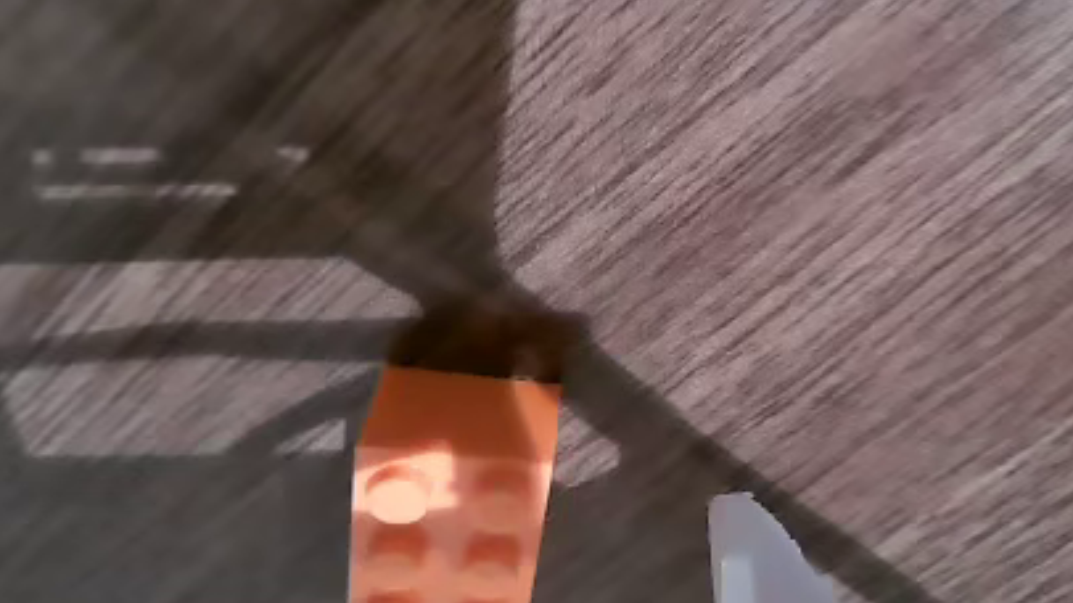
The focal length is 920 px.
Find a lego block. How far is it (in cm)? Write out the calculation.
Pixel: (453, 543)
Edges: (353, 532), (537, 550)
Apparent size = √((537 - 353)² + (550 - 532)²) = 185 px
Real size ≈ 1.7 cm
Depth = focal length × real size / apparent size = 920 × 1.7 / 185 = 8.5 cm
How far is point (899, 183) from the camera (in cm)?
8.4
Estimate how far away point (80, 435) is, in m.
0.096
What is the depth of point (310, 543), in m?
0.103
